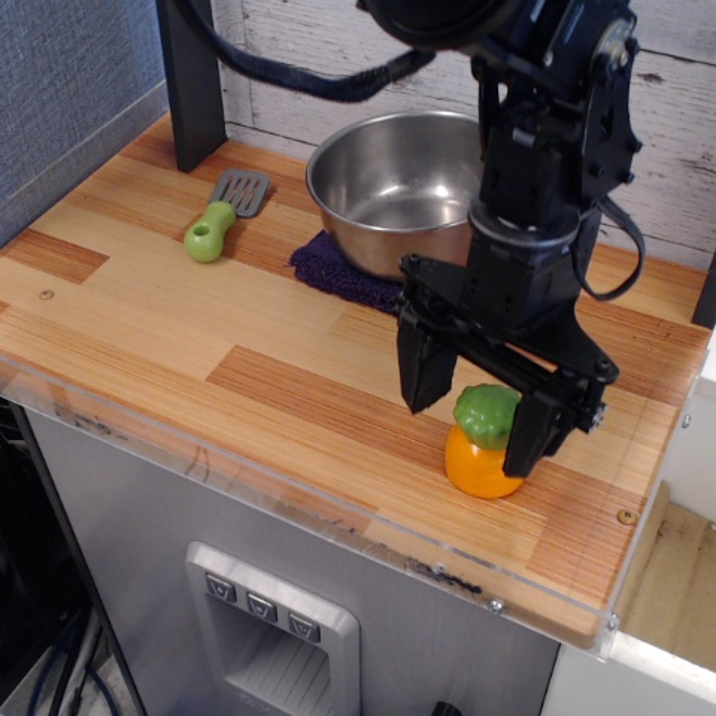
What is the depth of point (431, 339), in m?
0.379
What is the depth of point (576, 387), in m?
0.344
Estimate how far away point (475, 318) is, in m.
0.352
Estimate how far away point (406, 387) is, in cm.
40.0
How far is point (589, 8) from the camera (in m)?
0.259
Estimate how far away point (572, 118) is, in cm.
31.2
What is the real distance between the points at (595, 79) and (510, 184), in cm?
5.0
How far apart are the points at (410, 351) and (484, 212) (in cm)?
8.1
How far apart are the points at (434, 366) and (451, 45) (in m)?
0.188
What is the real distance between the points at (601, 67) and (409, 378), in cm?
16.3
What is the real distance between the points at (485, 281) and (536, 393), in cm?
4.7
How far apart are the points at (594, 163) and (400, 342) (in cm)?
12.0
